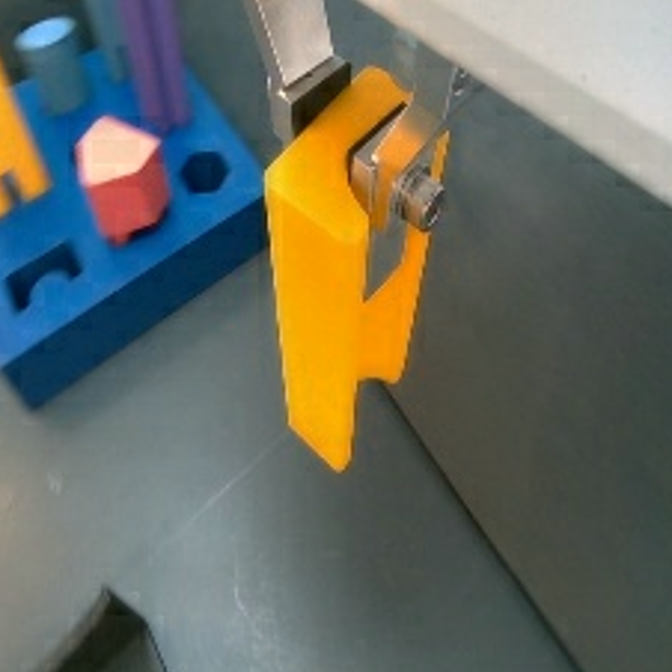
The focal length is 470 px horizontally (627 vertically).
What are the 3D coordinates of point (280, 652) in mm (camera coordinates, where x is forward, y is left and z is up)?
(292, 35, -150)

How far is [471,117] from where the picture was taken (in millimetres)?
330

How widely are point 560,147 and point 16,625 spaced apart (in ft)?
1.364

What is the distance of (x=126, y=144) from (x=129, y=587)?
0.232 meters

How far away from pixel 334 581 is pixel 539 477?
0.145 m

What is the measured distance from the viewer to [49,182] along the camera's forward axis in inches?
14.78

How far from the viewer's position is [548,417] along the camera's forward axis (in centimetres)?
30.2

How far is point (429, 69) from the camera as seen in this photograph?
10.1 centimetres

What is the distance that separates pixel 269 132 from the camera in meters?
0.435

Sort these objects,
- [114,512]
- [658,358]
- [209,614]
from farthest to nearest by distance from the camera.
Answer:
[114,512] → [209,614] → [658,358]

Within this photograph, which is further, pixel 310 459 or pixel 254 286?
pixel 254 286

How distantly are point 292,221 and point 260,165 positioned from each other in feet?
1.115

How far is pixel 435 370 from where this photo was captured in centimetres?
34.5

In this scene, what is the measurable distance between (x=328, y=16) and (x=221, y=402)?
263mm

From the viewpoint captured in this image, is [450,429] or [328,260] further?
[450,429]

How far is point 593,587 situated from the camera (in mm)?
289

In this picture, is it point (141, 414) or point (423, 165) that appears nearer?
point (423, 165)

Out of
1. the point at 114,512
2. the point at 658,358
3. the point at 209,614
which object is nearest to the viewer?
the point at 658,358

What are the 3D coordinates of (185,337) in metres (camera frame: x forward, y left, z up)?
(0.384, 0.125, -0.001)

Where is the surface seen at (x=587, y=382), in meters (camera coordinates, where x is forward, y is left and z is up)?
(0.290, -0.155, -0.021)

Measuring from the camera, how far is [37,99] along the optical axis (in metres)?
0.421

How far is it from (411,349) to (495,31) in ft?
0.953

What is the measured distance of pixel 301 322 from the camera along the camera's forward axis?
0.485 ft
